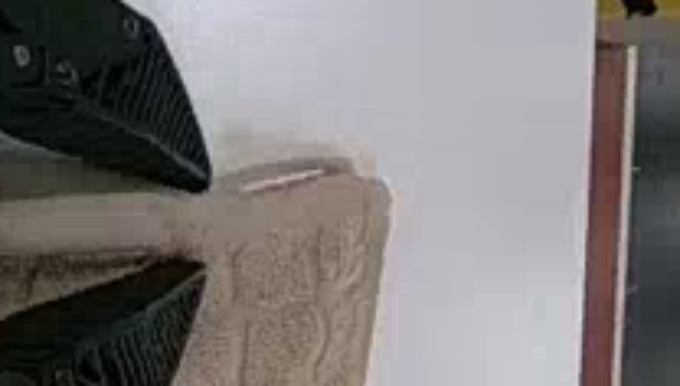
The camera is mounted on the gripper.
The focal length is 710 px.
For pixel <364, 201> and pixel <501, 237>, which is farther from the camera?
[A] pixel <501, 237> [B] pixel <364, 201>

A

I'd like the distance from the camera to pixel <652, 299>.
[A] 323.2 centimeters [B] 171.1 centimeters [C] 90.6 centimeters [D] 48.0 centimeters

A

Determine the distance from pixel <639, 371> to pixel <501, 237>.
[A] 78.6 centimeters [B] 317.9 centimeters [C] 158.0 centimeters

B

